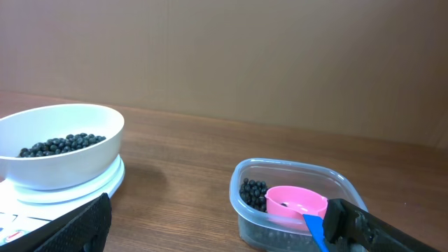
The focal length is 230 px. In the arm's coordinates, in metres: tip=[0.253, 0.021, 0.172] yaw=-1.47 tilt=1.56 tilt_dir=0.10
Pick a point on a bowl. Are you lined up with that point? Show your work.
Bowl: pixel (64, 157)
Spot straight below the gripper: below the picture
Gap right in the picture ~ -0.171 m
Gap up in the picture ~ 0.143 m
Picture right, in the arm's axes = (cos(yaw), sin(yaw)) = (cos(-1.47), sin(-1.47)) = (0.101, -0.995)
Picture up, in the arm's axes = (-sin(yaw), cos(yaw)) = (0.995, 0.101)
Move = gap right * picture right + gap up * picture up = -0.171 * (0.101, -0.995) + 0.143 * (0.995, 0.101) = (0.125, 0.185) m
Goal = tip + move = (0.253, 0.021) + (0.125, 0.185) = (0.378, 0.206) m
Length of the move = sqrt(0.125**2 + 0.185**2) = 0.223 m
Lined up (within 0.02 m)? 0.223 >= 0.02, so no
